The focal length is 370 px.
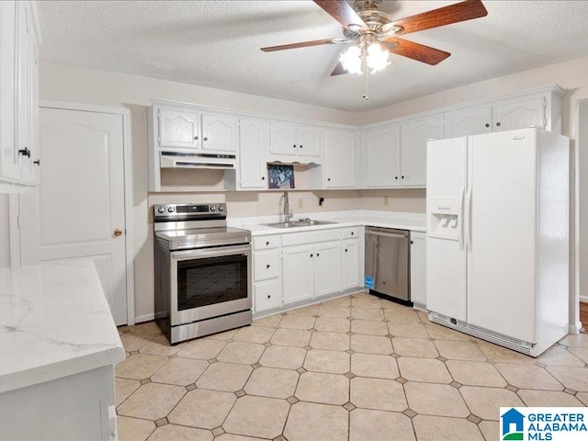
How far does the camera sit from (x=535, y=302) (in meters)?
2.75

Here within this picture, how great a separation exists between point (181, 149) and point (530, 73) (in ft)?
10.8

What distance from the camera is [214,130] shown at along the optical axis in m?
3.60

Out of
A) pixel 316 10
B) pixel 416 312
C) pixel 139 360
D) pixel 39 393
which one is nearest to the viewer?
pixel 39 393

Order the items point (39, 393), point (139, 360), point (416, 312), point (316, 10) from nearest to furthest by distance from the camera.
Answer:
point (39, 393) < point (316, 10) < point (139, 360) < point (416, 312)

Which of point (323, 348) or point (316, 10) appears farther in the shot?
point (323, 348)

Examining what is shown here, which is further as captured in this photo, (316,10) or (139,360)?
(139,360)

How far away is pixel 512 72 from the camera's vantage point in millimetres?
3459

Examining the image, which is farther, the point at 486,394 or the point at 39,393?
the point at 486,394

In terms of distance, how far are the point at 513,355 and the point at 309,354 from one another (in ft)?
5.10

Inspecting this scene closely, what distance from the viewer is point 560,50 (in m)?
2.94

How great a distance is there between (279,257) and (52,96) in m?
2.44

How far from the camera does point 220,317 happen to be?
3.32 meters

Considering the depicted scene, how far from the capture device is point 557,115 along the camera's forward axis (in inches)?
124

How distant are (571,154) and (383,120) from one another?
210 centimetres

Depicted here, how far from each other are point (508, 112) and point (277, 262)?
2570mm

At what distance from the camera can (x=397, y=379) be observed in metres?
2.49

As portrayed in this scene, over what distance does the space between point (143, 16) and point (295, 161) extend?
2.23m

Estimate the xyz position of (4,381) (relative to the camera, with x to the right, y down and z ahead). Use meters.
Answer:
(-0.64, 0.35, 0.81)

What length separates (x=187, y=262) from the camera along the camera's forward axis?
314 centimetres

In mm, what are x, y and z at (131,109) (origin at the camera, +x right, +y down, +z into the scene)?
(-1507, -1029, 3438)

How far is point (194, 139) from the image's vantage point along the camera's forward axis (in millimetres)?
3488

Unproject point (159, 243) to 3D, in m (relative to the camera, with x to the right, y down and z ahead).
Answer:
(-1.24, 0.22, 3.40)
